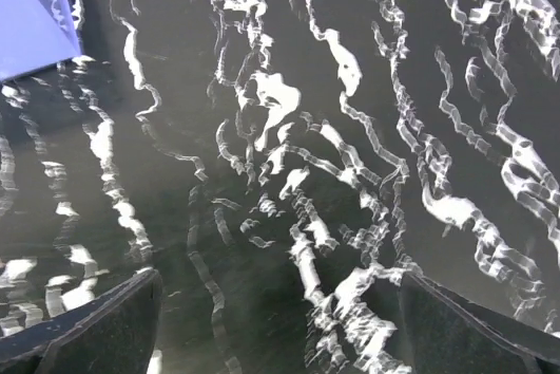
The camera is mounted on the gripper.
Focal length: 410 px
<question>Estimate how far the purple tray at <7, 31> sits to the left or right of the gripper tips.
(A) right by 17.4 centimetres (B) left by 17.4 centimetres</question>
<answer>B</answer>
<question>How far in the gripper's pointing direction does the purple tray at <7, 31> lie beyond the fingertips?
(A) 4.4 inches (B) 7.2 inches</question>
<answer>B</answer>
